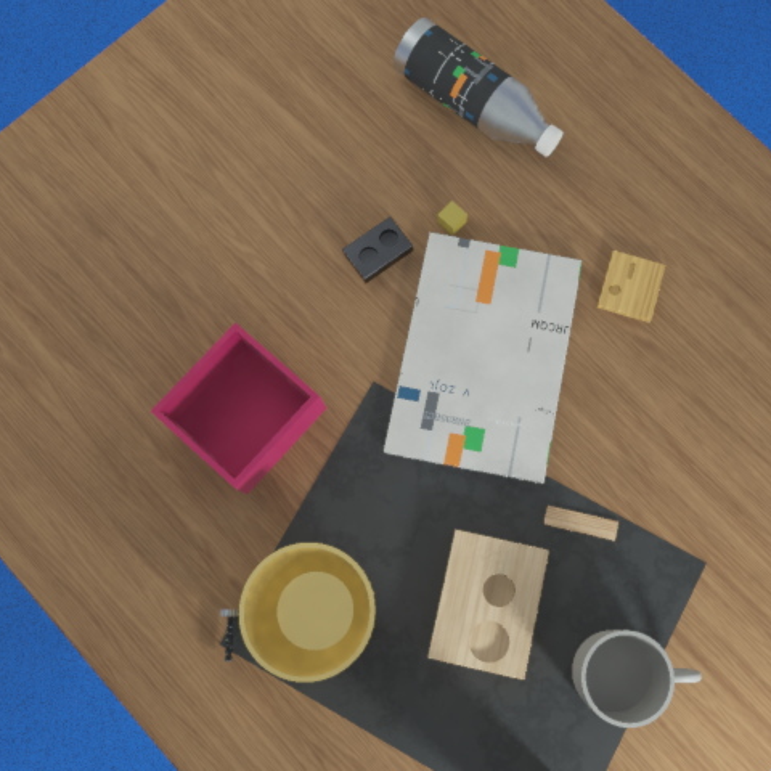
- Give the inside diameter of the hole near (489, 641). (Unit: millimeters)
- 38 mm
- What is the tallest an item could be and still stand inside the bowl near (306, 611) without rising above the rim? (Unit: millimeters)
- 59 mm
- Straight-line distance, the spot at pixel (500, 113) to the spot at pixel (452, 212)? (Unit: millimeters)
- 111 mm
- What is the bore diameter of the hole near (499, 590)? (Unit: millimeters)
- 31 mm
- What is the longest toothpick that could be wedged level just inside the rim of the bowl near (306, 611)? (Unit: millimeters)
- 113 mm
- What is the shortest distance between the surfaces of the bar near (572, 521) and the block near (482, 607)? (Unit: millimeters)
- 25 mm
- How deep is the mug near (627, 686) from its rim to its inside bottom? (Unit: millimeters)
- 69 mm
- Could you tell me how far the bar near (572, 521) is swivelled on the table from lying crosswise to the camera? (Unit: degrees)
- 14 degrees
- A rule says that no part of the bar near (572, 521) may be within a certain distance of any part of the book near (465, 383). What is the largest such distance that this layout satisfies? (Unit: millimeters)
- 22 mm
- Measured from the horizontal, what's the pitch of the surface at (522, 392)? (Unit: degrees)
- 0 degrees
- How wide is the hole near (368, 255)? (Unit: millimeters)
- 20 mm
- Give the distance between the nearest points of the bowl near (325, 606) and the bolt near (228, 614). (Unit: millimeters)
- 21 mm
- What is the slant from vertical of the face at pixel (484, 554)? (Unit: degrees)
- 90 degrees
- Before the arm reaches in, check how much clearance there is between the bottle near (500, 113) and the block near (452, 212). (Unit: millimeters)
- 81 mm
